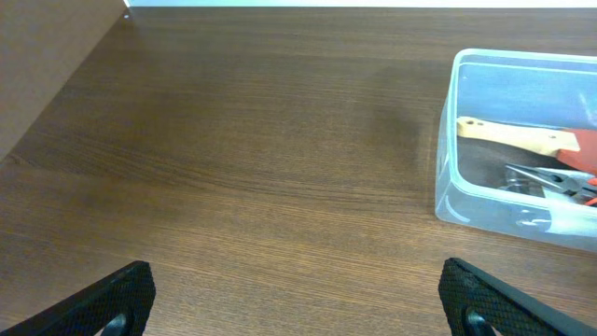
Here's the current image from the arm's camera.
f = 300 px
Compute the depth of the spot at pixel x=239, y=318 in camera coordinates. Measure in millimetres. Roughly 312 millimetres.
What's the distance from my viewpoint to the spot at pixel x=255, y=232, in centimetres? Roughly 36.0 centimetres.
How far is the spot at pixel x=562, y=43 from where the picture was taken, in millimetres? Roughly 472 millimetres.
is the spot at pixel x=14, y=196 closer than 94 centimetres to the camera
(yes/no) Yes.
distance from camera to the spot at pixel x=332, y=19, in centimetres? Roughly 56.8 centimetres.
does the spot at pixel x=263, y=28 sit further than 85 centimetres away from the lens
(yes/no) No.
